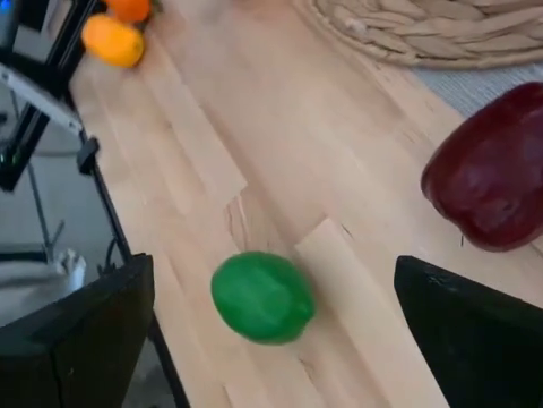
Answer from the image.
**Question:** Given that the large lime won't move, must the dark red pepper go left or right to reach it?
1) right
2) left
**Answer:** 2) left

**Question:** The orange fruit located at (111,39) is fixed in place; which horizontal direction should the large lime be shifted to reach it?
1) left
2) right
**Answer:** 1) left

**Question:** To be at the orange fruit located at (111,39), must the large lime go farther from the camera or closer to it?
1) farther
2) closer
**Answer:** 1) farther

**Question:** Can you confirm whether the large lime is narrower than 40 mm?
1) Yes
2) No
**Answer:** 2) No

